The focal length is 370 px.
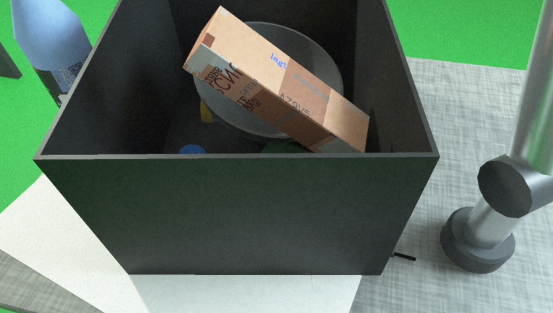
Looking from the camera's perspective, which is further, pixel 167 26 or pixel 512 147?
pixel 167 26

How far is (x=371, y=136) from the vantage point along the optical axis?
1.525ft

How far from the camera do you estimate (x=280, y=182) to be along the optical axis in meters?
0.30

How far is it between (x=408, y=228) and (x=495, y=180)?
151mm

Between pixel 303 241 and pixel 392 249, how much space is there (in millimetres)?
94

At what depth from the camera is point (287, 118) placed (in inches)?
13.10

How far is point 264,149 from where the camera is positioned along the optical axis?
424mm

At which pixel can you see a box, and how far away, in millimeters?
[275, 87], 311 millimeters

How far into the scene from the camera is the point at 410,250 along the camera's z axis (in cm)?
46.1

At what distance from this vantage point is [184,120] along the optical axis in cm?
60.6

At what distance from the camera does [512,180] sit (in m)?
0.33

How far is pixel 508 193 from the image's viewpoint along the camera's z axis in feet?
1.12

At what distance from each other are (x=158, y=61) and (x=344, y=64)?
0.32m

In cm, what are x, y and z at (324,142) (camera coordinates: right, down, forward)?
(4.5, -1.3, 35.0)

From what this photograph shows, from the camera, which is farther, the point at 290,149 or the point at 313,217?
the point at 290,149

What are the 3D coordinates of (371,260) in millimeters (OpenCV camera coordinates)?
(104, 114, 410)

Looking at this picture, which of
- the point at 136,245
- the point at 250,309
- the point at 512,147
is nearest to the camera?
the point at 512,147

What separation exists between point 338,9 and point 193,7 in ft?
0.77
